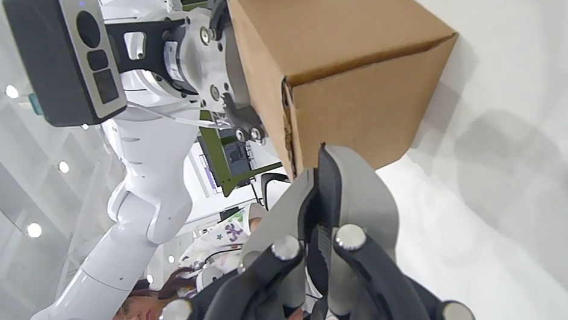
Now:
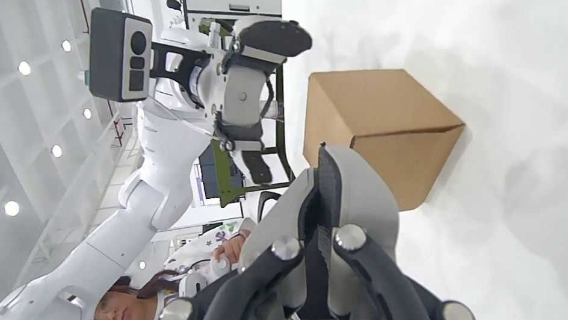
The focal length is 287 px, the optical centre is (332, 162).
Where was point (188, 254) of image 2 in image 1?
[200, 250]
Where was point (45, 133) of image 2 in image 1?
[48, 151]
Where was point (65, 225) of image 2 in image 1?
[90, 236]
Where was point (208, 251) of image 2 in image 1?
[219, 245]
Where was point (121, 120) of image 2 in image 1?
hidden
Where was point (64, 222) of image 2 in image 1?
[88, 233]
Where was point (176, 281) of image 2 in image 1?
[193, 278]
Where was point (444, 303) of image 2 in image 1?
on the gripper
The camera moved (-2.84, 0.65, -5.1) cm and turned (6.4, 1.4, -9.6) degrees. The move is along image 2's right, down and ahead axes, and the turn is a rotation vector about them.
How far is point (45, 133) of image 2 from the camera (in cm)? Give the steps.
Same point in image 1: (48, 151)
Lens distortion: too large to triangulate
Estimated depth ~ 418.6 cm
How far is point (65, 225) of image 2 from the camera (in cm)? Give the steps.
Same point in image 1: (90, 236)
Lens distortion: too large to triangulate
Estimated depth ~ 439.4 cm
